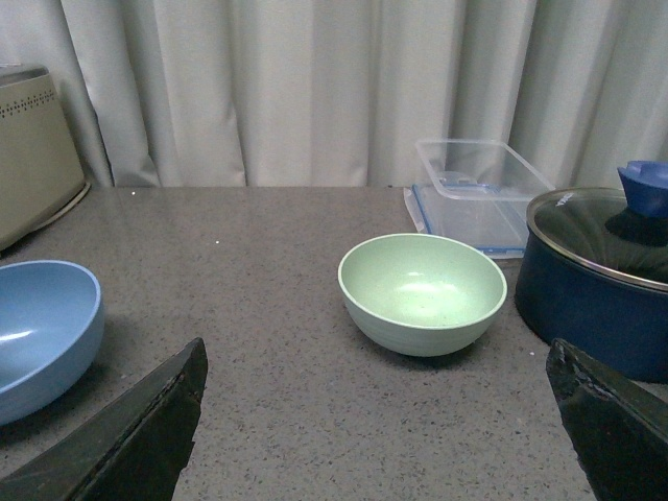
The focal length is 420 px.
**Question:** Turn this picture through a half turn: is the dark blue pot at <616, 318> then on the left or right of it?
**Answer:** left

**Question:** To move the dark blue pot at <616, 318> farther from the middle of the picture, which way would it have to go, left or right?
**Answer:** right

